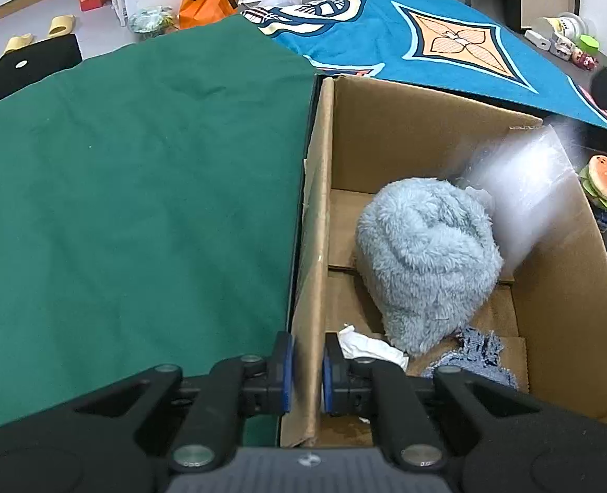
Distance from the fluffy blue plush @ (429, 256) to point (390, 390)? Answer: Around 4.1in, point to point.
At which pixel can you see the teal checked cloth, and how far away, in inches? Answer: I can't tell, because I don't see any teal checked cloth.
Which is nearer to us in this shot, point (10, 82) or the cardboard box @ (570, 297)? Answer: It's the cardboard box @ (570, 297).
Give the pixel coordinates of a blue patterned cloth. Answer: (418, 36)
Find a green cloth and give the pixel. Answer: (94, 193)
